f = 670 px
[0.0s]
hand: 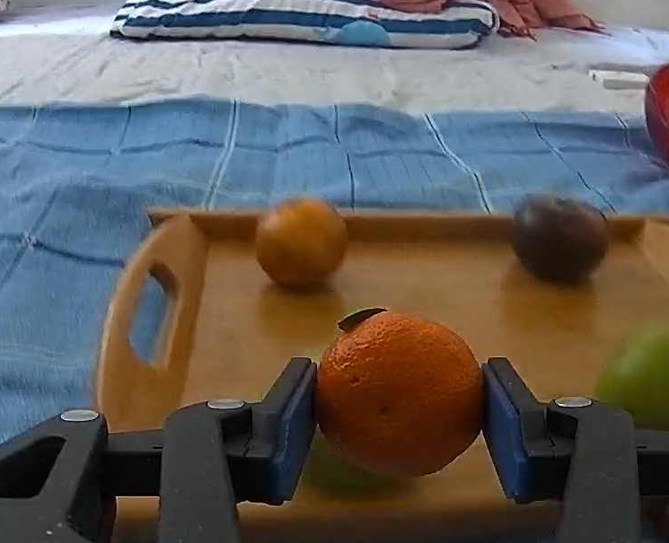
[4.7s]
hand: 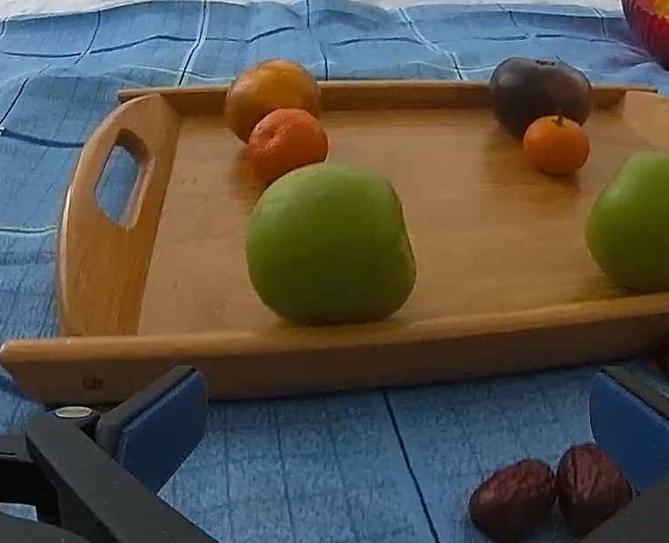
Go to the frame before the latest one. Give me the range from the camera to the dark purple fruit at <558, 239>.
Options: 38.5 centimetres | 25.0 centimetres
38.5 centimetres
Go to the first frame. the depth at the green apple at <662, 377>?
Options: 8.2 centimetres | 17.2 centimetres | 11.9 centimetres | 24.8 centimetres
24.8 centimetres
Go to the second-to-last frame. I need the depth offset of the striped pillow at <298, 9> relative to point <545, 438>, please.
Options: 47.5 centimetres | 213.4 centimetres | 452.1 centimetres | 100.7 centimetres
100.7 centimetres
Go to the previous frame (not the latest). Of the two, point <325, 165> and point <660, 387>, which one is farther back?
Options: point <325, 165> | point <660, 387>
point <325, 165>
